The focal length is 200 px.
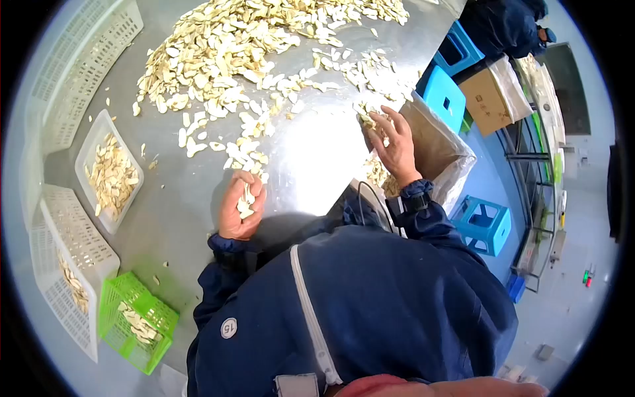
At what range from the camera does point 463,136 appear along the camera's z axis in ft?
4.531

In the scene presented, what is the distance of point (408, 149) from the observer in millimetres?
396

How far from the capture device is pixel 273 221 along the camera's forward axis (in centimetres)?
40.6

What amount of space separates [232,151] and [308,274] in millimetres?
281

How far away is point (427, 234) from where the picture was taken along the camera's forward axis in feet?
1.120

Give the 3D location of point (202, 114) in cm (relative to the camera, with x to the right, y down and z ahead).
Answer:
(-22.7, -15.8, 35.6)

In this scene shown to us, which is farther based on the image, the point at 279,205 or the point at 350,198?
the point at 350,198

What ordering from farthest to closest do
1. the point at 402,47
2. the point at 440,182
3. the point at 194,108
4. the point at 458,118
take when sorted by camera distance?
the point at 458,118 → the point at 440,182 → the point at 402,47 → the point at 194,108

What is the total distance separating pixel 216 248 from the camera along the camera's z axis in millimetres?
339

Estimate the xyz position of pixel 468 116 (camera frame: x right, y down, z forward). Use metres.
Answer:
(1.316, -0.627, 1.249)

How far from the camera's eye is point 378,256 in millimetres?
212

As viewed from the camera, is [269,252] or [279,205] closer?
[269,252]

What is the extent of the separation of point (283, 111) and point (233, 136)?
11.2 centimetres

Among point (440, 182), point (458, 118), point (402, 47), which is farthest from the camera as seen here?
point (458, 118)

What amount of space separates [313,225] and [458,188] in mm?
517

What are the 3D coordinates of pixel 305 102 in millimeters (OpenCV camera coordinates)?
(-14, -185, 396)

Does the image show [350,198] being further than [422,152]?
No

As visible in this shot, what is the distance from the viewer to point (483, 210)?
1.322 metres

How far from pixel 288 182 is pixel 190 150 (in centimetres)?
21.8

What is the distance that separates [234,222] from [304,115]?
0.821 feet

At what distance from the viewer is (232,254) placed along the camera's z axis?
34.0 centimetres

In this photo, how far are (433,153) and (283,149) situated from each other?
2.126ft

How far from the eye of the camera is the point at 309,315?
174mm
